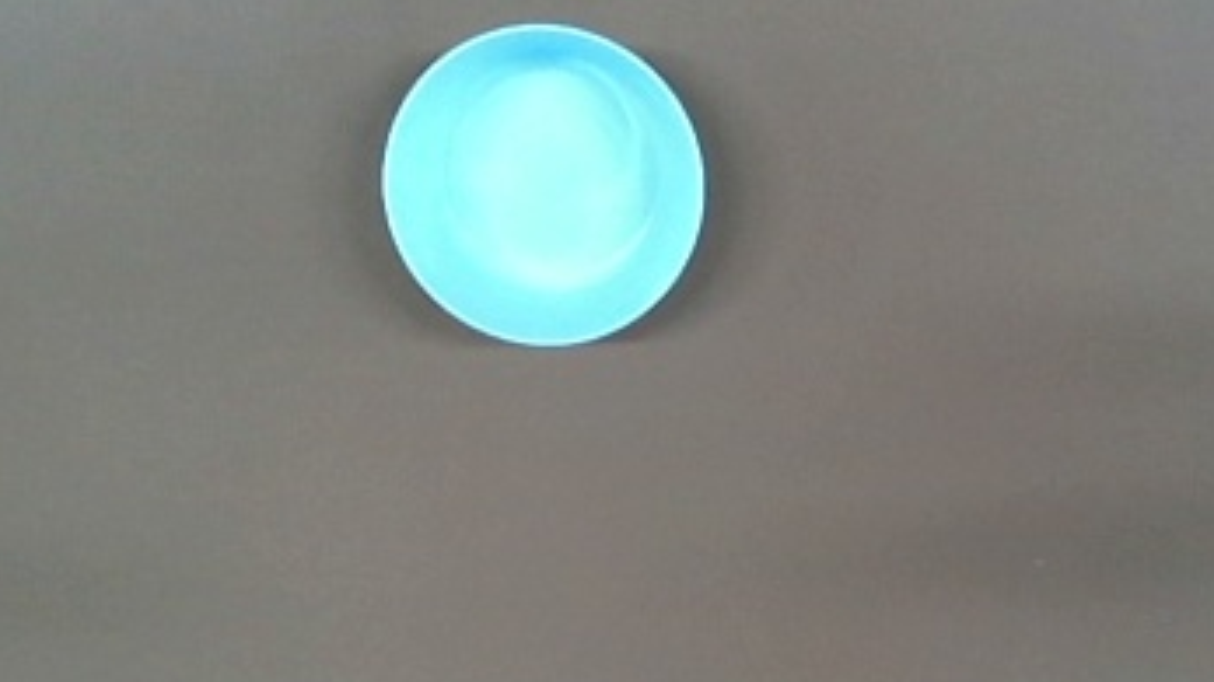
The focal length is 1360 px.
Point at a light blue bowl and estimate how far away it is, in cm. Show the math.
Pixel: (540, 162)
Edge pixels: (383, 185), (701, 185)
Apparent span = 701 - 383 = 318 px
Real span ≈ 12.1 cm
Depth = focal length × real span / apparent span = 1360 × 12.1 / 318 = 51.7 cm
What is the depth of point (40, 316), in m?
0.550
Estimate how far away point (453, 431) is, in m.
0.577
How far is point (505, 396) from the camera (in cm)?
57.4
